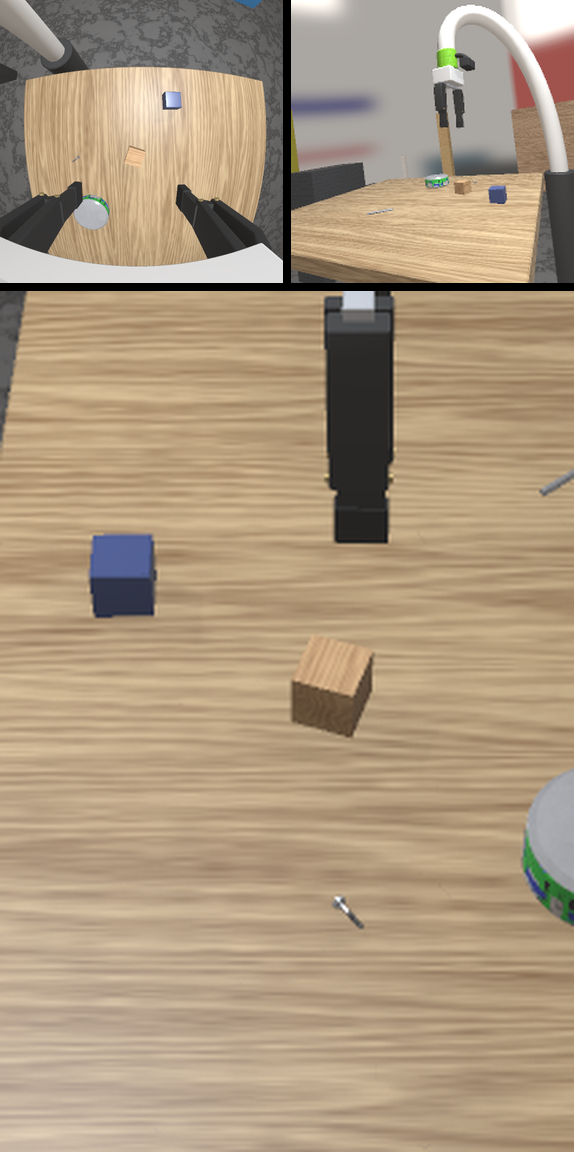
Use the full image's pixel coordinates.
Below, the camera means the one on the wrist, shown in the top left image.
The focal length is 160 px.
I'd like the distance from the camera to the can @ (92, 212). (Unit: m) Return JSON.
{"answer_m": 0.321}

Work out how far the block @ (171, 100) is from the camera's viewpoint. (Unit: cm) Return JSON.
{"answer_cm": 31.7}

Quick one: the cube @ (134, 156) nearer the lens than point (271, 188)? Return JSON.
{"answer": true}

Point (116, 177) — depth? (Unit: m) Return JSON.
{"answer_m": 0.354}

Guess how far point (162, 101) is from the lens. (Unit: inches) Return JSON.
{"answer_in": 13.7}

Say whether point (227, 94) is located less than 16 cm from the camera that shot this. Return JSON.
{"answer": false}

